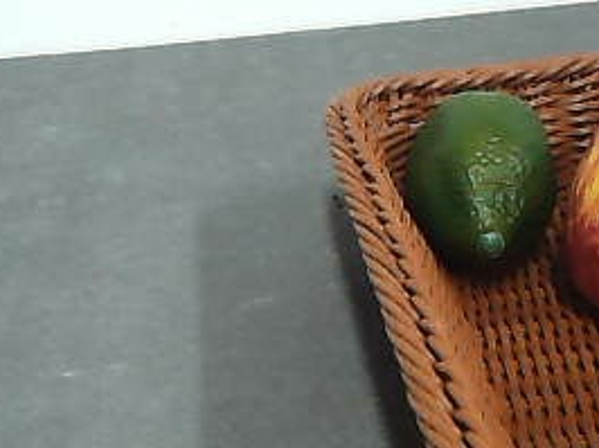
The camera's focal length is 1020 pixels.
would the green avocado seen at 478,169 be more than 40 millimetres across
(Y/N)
Y
